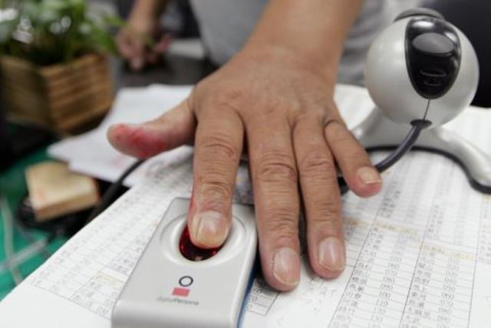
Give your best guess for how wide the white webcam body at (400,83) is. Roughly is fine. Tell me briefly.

To grasp the white webcam body at (400,83), the gripper must open about 65 mm.

